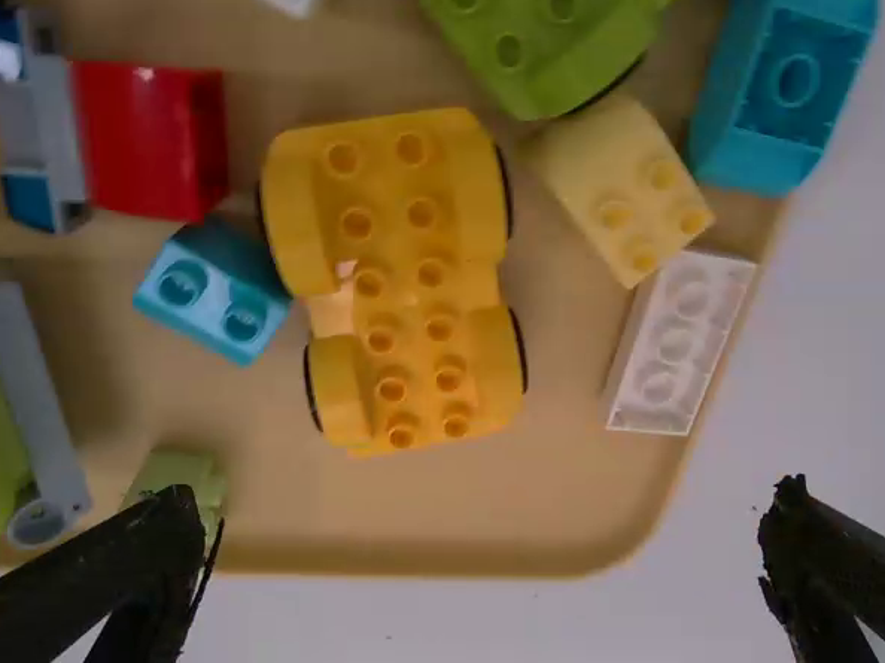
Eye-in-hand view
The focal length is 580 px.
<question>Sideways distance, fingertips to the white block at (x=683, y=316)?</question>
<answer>Right: 0.064 meters.</answer>
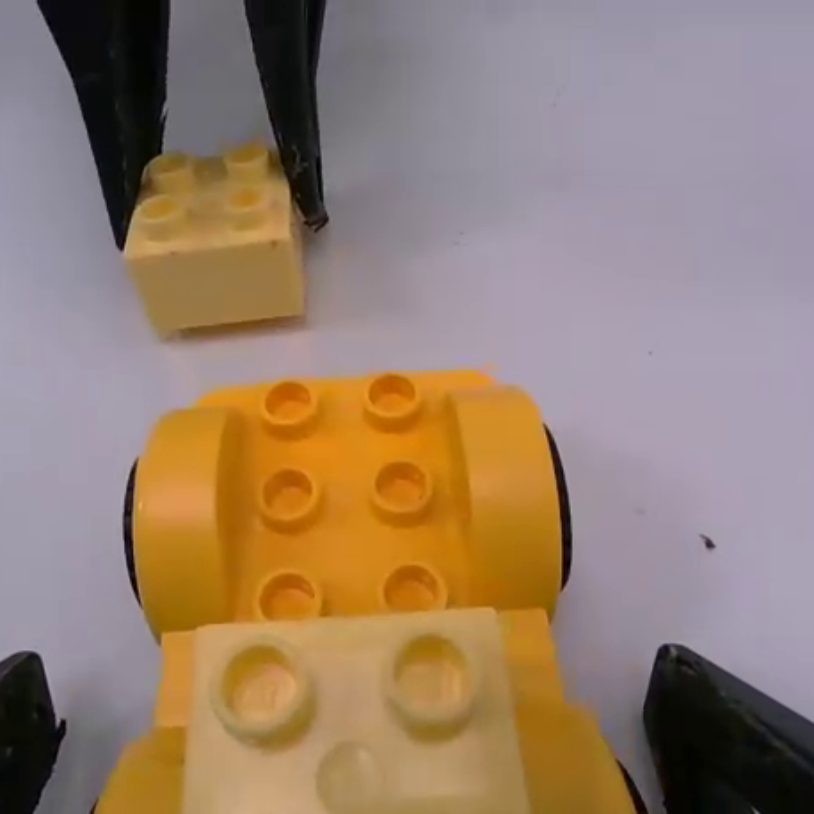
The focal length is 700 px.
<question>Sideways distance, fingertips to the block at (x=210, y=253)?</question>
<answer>Left: 0.027 meters.</answer>
